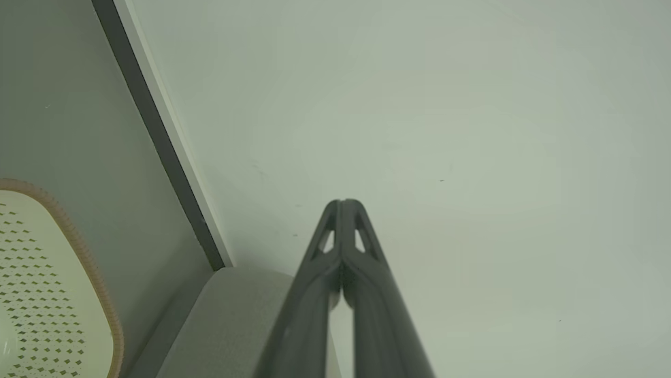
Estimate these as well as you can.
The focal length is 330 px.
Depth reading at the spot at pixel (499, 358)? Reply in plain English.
The estimated depth of the spot at pixel (499, 358) from the camera is 95.9 centimetres.
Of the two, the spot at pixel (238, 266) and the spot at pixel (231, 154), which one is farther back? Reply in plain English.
In this photo, of the spot at pixel (238, 266) and the spot at pixel (231, 154), the more distant one is the spot at pixel (238, 266).
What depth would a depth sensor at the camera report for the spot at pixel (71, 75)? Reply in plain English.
The camera is separated from the spot at pixel (71, 75) by 51.8 centimetres.
